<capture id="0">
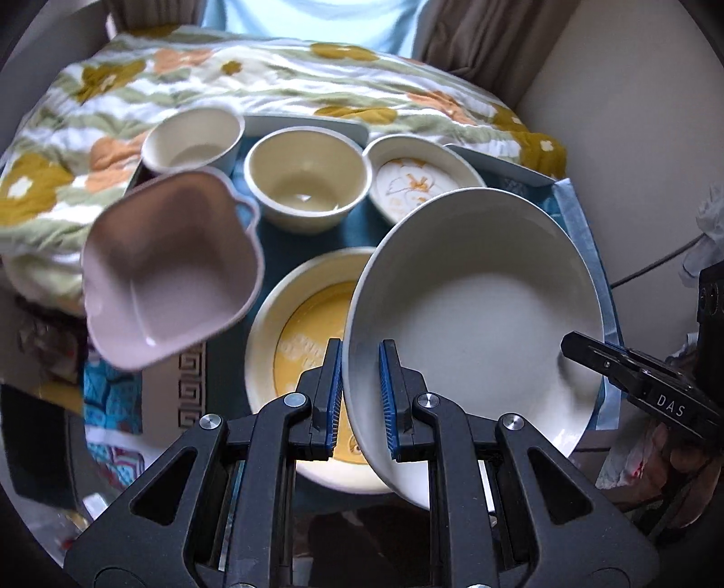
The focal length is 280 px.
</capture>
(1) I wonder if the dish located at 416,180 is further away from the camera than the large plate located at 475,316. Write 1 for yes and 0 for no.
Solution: 1
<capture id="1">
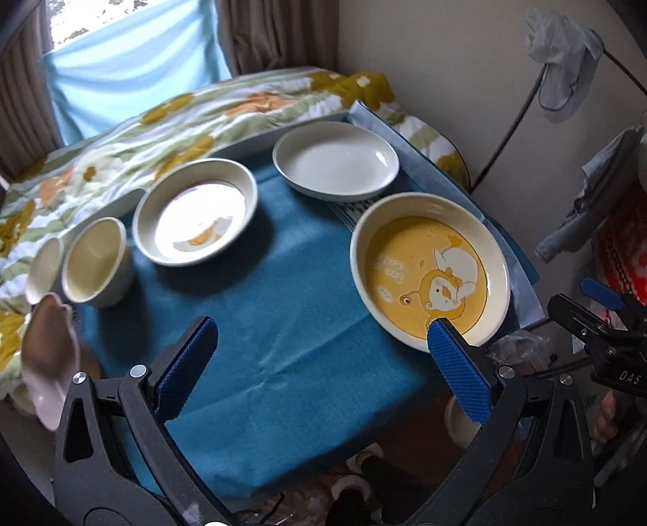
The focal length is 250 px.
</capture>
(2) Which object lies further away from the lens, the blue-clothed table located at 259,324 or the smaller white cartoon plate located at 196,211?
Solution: The smaller white cartoon plate
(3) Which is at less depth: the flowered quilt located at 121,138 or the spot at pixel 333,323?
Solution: The spot at pixel 333,323
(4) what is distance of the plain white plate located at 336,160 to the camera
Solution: About 15.8 inches
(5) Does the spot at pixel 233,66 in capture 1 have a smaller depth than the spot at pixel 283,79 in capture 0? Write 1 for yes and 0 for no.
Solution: 0
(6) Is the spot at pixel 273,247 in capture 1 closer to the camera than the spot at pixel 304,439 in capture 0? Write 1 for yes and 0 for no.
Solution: 0
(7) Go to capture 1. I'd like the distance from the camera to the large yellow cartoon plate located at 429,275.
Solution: About 10.9 inches
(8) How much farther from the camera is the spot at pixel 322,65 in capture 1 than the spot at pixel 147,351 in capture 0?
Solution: 40.6 inches
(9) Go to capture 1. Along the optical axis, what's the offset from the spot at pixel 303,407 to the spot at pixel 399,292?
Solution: About 2.2 inches
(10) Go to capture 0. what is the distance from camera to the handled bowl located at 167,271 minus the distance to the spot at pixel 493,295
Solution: About 3.1 inches
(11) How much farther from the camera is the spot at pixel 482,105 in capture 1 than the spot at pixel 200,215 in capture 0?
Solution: 17.8 inches
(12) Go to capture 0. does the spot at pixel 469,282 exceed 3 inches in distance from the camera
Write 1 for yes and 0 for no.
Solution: 1
